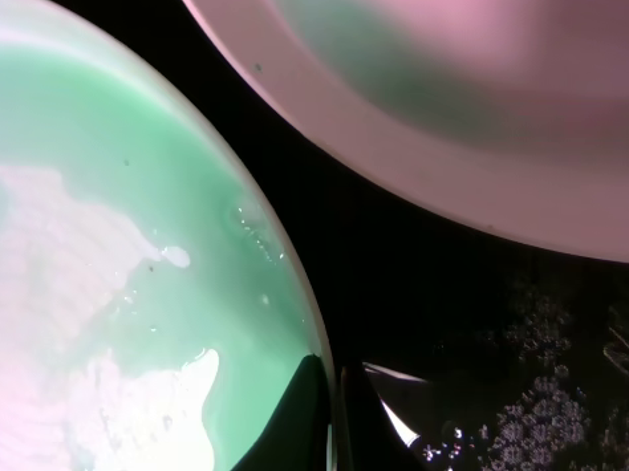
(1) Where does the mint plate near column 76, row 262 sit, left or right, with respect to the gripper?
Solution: Left.
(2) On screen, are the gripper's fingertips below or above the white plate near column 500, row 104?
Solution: Below.
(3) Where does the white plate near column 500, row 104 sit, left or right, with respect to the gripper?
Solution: Right.
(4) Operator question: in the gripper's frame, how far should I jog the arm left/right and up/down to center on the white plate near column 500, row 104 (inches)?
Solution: Right by 1.4 inches, up by 2.3 inches.
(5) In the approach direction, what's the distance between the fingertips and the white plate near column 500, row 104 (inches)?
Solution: Around 0.6 inches.
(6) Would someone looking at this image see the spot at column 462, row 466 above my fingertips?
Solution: No.
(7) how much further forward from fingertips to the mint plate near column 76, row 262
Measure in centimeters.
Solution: Around 2.7 centimeters.
